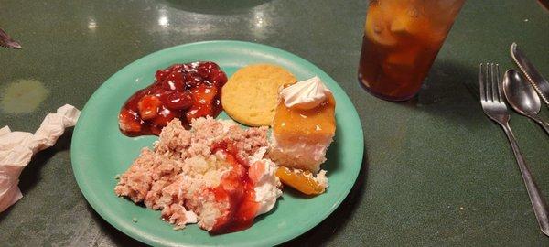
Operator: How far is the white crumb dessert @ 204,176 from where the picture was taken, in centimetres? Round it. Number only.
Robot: 52
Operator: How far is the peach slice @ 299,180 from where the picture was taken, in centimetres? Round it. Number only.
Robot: 52
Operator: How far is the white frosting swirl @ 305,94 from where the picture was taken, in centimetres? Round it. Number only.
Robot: 53
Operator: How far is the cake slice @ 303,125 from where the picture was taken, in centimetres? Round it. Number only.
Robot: 52
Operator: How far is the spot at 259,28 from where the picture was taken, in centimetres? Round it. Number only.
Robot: 74
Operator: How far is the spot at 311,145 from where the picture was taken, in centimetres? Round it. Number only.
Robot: 53
